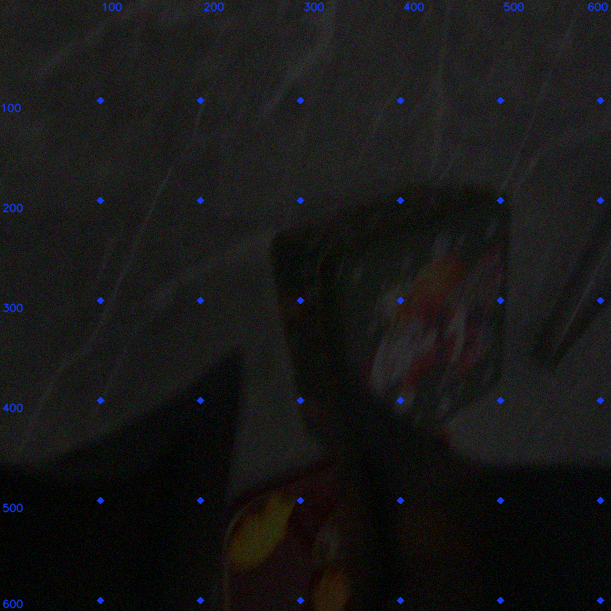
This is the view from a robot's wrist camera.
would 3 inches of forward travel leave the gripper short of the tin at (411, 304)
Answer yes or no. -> yes
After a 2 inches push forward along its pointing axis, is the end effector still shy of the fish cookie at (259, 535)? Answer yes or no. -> no
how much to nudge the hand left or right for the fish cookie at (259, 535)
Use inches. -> 1.1 inches to the left
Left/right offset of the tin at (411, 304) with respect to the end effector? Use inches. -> 2.9 inches to the right
